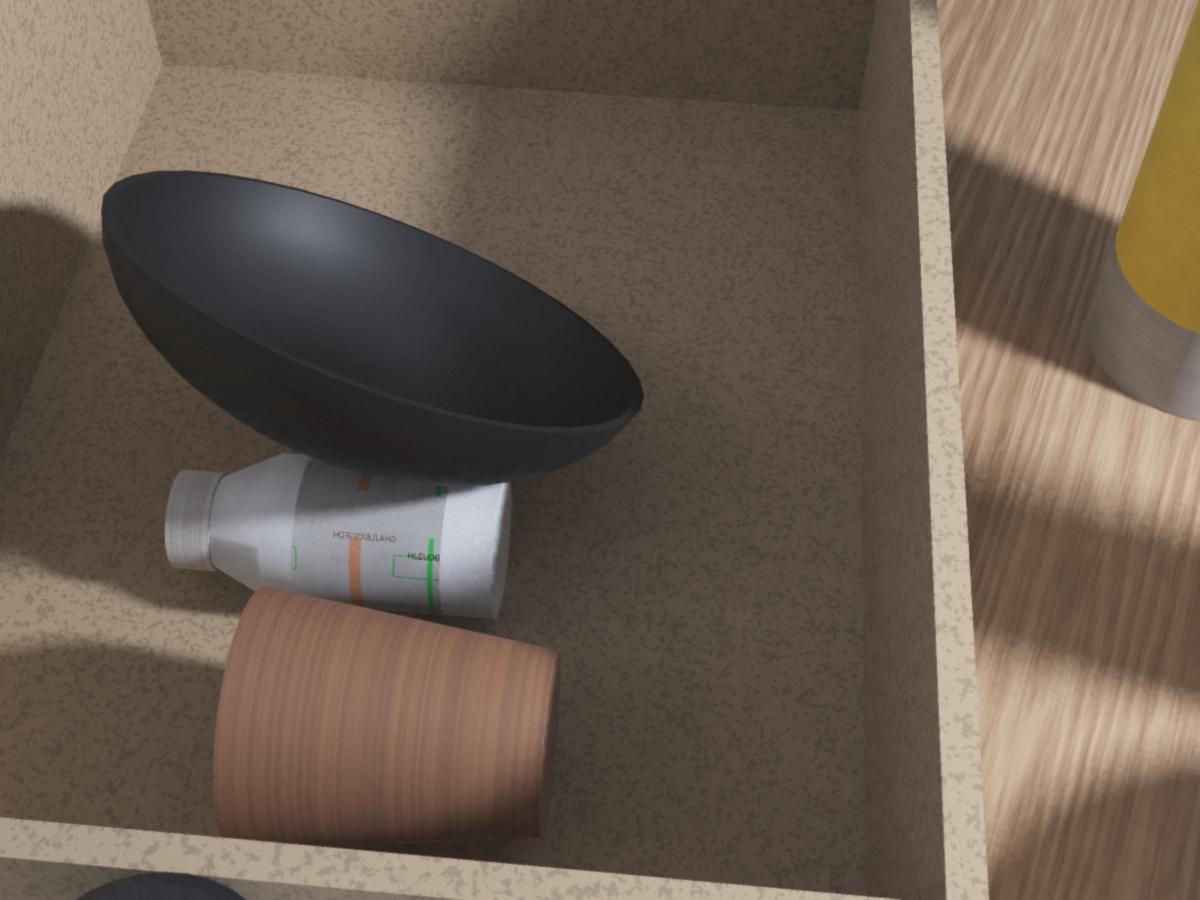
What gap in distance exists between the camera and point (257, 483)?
0.479 metres

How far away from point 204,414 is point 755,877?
9.51 inches

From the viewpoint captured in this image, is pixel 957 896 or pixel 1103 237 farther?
pixel 1103 237

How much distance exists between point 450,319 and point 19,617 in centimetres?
16.6

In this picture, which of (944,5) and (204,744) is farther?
(944,5)

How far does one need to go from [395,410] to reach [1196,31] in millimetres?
262

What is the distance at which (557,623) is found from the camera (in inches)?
19.70

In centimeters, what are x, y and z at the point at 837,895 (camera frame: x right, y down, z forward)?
(4.7, 8.8, 32.3)

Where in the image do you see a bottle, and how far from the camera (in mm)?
(345, 536), 471 mm

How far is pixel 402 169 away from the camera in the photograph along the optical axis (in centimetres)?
62.9

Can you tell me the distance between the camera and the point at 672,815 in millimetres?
461

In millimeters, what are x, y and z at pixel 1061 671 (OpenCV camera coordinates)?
(140, 67, 495)

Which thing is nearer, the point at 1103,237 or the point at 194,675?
the point at 194,675

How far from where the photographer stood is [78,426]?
548 millimetres

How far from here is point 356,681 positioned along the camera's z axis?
411 mm

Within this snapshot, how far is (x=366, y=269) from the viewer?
1.798 ft

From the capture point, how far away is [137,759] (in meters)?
0.471

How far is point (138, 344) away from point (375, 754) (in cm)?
22.5
